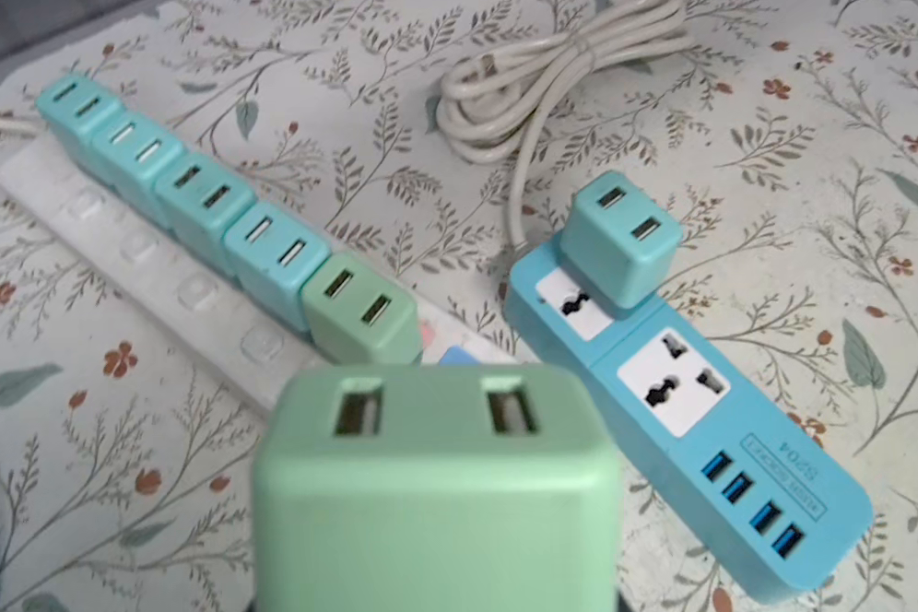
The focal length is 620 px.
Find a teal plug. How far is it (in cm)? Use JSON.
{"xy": [618, 244], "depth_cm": 23.9}
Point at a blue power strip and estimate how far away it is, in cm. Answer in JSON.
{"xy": [784, 521], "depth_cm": 22.6}
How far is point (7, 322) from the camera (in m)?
0.314
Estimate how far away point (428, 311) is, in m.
0.277
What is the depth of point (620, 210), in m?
0.246
